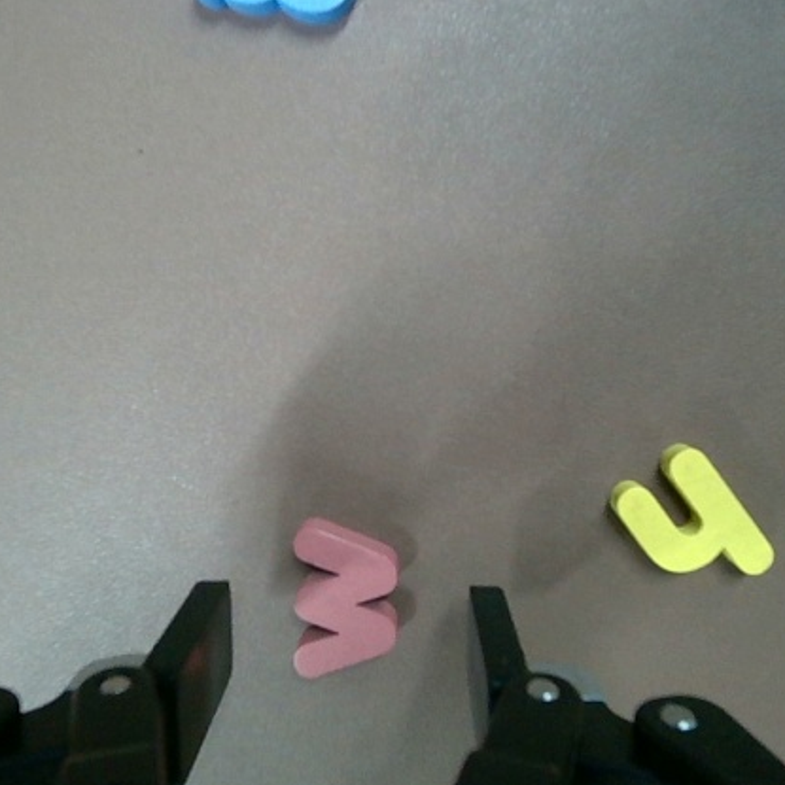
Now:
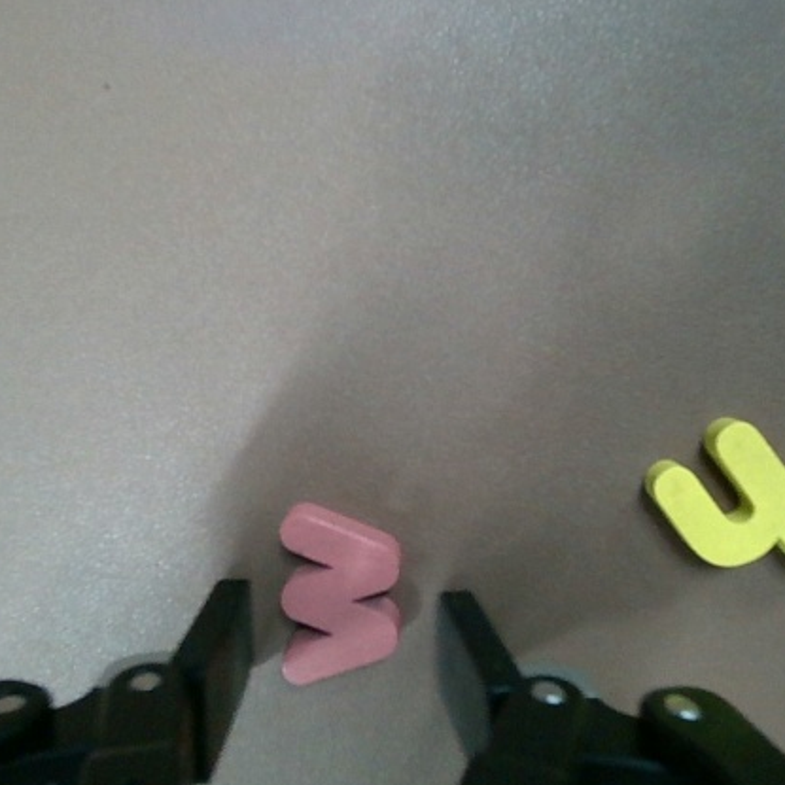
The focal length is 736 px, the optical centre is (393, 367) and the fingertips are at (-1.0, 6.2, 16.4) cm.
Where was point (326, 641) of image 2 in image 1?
[333, 639]
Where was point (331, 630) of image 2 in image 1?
[338, 630]
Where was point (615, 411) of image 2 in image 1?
[585, 438]
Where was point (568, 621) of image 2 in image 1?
[544, 620]
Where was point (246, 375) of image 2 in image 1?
[263, 406]
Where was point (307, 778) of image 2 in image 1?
[314, 760]
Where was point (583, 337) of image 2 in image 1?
[557, 374]
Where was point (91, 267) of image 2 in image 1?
[124, 308]
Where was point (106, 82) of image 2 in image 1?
[140, 147]
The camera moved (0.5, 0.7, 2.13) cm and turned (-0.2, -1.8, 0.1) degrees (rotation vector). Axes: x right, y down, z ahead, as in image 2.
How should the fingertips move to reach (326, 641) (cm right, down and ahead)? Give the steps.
In image 1: (333, 639)
Lens distortion: small
With the camera's turn undone = (333, 639) rotated by (0.2, 1.8, -0.1) degrees = (357, 636)
Disparity in x = 357 - 326 = 31 px
Pixels from centre = 357 - 393 = -36 px
Depth = (focal length · move right - pixels from centre · move ahead) / disparity = (736 · 0.5 - (-36) · 2.13) / 31 = (368 - (-76.68)) / 31 = 444.68 / 31 = 14.3 cm
Right of the camera = (x - centre x) · depth / focal length = (326 - 393) · 14.3 / 736 = -1.3 cm
Down from the camera = (y - centre y) · depth / focal length = (641 - 367) · 14.3 / 736 = 5.3 cm
Offset = (right, down, depth) - fingertips = (-1.3, 5.3, 14.3) - (-1.0, 6.2, 16.4) = (-0.3, -0.9, -2.1) cm
Between the fingers? maybe
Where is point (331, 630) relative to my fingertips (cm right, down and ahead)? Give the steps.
In image 1: (338, 630)
Lens distortion: small
With the camera's turn undone = (338, 630) rotated by (0.2, 1.8, -0.1) degrees = (362, 627)
Disparity in x = 362 - 331 = 31 px
Pixels from centre = 362 - 393 = -31 px
Depth = (focal length · move right - pixels from centre · move ahead) / disparity = (736 · 0.5 - (-31) · 2.13) / 31 = (368 - (-66.03)) / 31 = 434.03 / 31 = 14.0 cm
Right of the camera = (x - centre x) · depth / focal length = (331 - 393) · 14.0 / 736 = -1.2 cm
Down from the camera = (y - centre y) · depth / focal length = (630 - 367) · 14.0 / 736 = 5.0 cm
Offset = (right, down, depth) - fingertips = (-1.2, 5.0, 14.0) - (-1.0, 6.2, 16.4) = (-0.2, -1.2, -2.4) cm
Between the fingers? maybe
